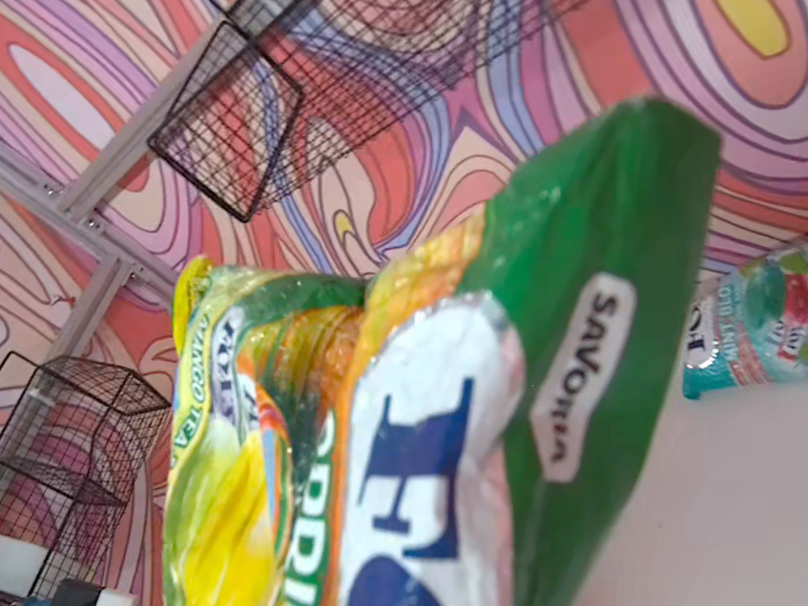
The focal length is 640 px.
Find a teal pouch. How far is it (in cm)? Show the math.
Location: (791, 318)
Edge pixels: (758, 258), (792, 381)
Size in the image = sqrt((792 - 758)^2 + (381 - 258)^2) = 128 px
Real size ≈ 10.1 cm
Distance = focal length * real size / size in the image = 640 * 10.1 / 128 = 50.5 cm
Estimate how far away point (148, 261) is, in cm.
90.0
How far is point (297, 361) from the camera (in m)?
0.118
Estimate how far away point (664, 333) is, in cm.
7.8
